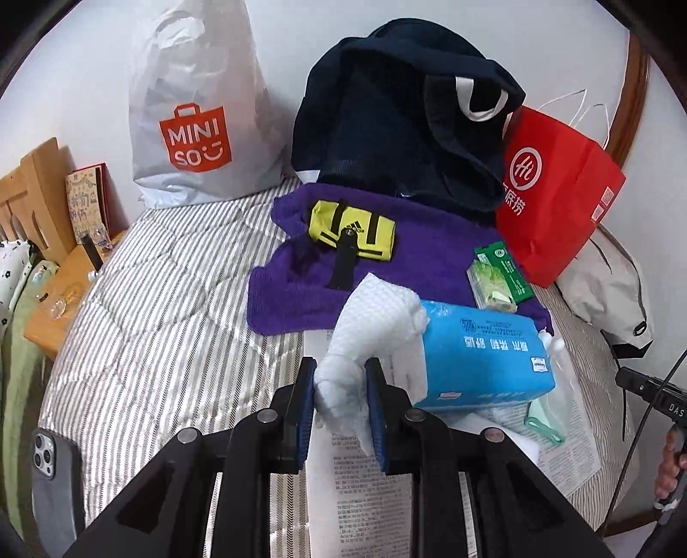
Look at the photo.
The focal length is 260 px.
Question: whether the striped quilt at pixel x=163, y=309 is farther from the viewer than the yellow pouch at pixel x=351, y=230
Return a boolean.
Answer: false

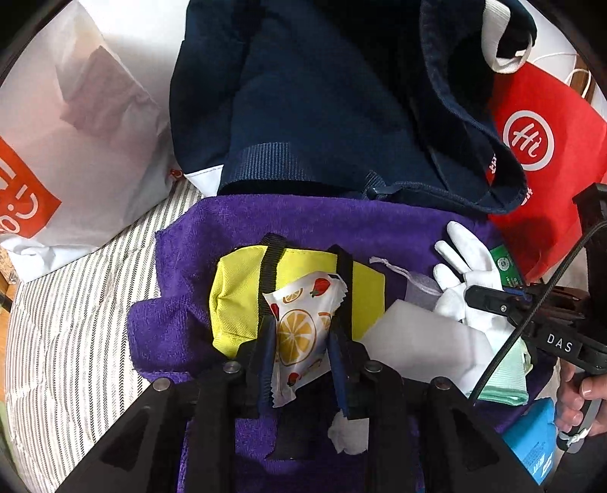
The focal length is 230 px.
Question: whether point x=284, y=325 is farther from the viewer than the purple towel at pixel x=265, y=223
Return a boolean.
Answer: false

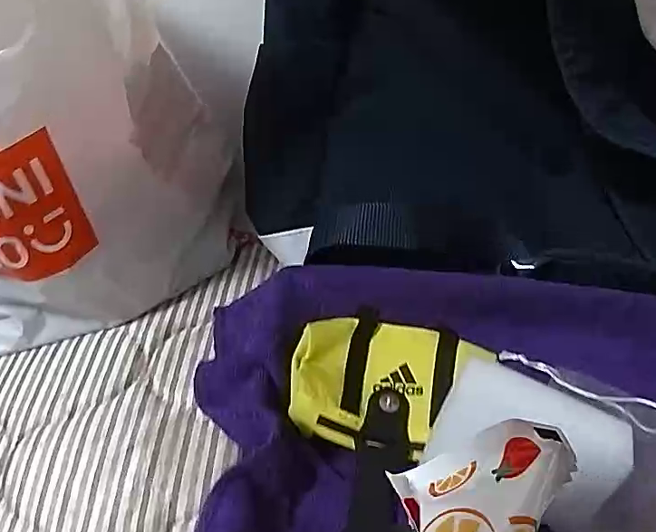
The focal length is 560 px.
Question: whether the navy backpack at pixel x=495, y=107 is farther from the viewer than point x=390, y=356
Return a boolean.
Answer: true

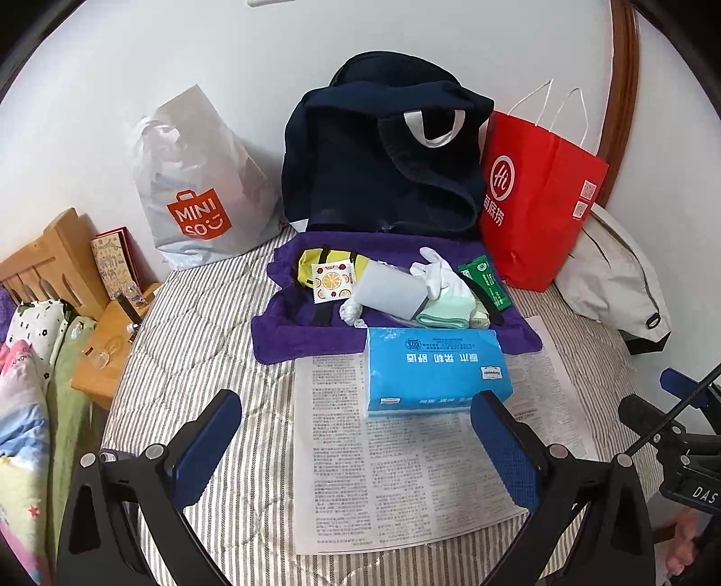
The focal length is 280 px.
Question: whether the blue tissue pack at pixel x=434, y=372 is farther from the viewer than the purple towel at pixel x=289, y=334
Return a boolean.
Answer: false

